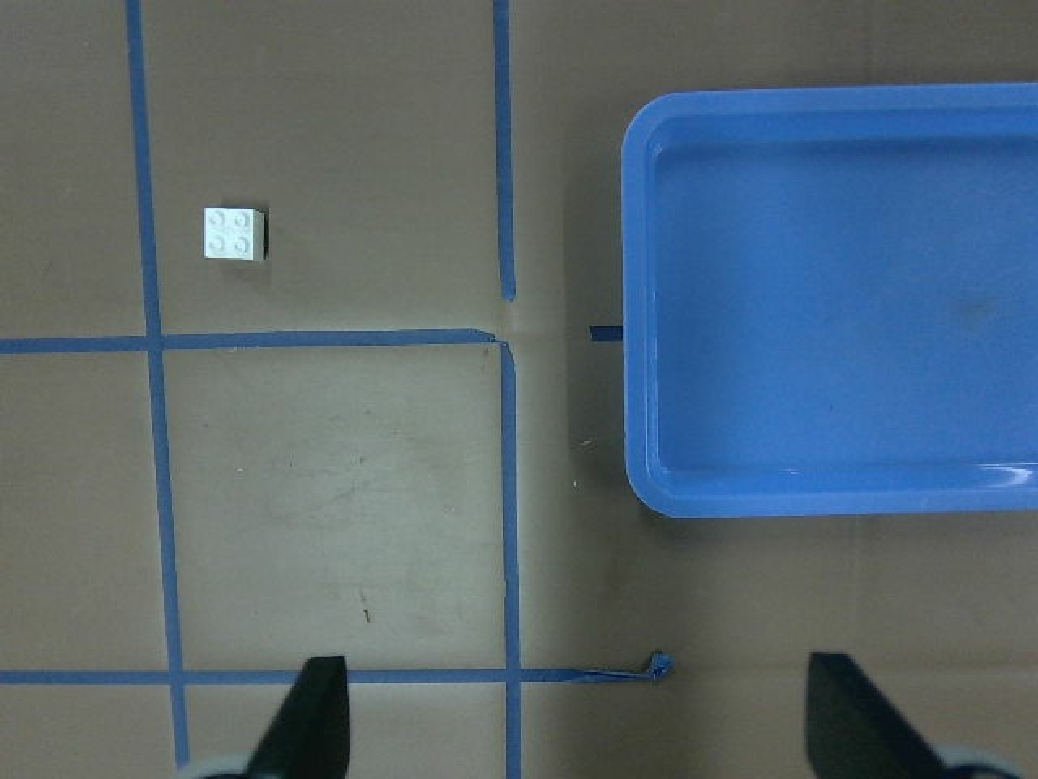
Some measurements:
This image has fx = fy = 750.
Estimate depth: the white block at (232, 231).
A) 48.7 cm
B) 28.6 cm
A
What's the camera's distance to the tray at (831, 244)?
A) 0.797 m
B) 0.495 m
B
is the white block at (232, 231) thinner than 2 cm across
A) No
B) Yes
A
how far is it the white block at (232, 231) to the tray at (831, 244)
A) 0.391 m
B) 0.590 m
A
